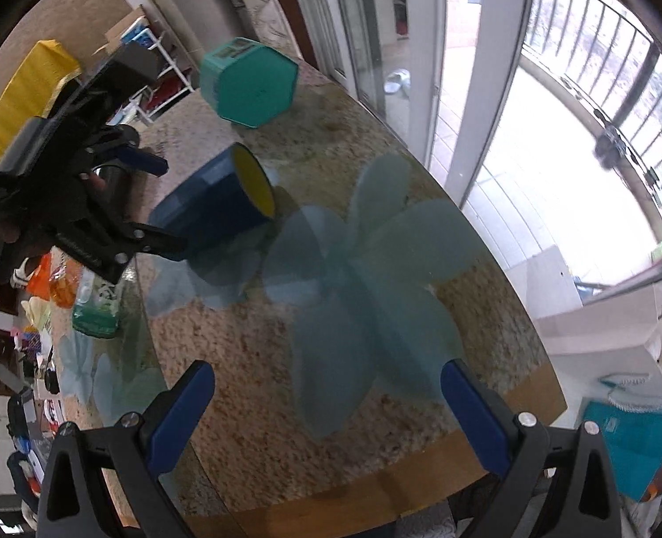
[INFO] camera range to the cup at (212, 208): 19.7 centimetres
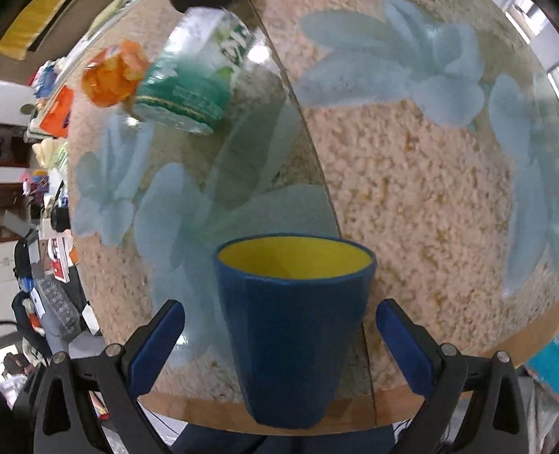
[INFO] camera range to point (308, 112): 14.1 centimetres
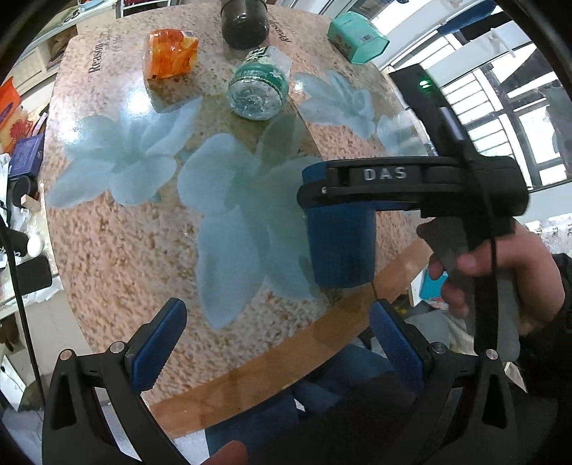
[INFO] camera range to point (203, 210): 19.9 centimetres
